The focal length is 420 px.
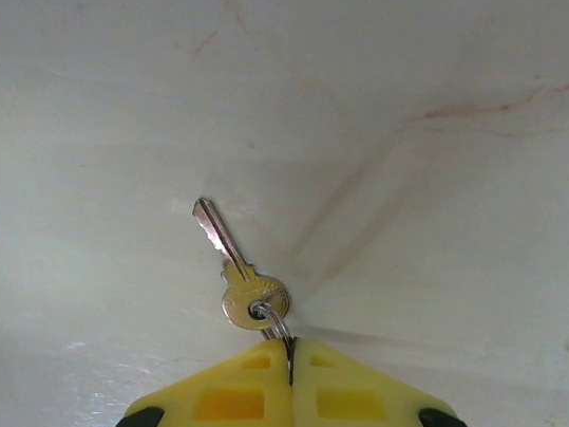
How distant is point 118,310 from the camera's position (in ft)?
0.362

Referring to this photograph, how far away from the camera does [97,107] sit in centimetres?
8.3

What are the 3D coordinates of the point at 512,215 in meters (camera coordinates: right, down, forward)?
(0.042, 0.000, 0.076)

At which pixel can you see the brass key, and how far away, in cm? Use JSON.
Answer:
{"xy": [235, 279], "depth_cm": 9.6}

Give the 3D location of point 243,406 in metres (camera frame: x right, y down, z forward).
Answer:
(-0.007, 0.034, 0.073)

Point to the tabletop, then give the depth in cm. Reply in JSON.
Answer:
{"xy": [457, 67], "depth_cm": 6.6}

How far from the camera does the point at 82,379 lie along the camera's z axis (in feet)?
0.424

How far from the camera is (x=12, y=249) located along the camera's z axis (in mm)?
108

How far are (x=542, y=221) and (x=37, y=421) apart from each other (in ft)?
0.559

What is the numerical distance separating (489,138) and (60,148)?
3.37 inches

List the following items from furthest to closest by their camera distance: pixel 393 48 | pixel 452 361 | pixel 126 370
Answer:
pixel 126 370 → pixel 452 361 → pixel 393 48

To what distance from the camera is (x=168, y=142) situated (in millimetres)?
83

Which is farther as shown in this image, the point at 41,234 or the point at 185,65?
the point at 41,234

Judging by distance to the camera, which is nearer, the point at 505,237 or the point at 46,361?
the point at 505,237

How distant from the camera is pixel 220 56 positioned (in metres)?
0.073

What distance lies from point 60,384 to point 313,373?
10.0cm

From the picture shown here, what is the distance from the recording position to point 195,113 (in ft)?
0.260

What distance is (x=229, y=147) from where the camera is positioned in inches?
3.20
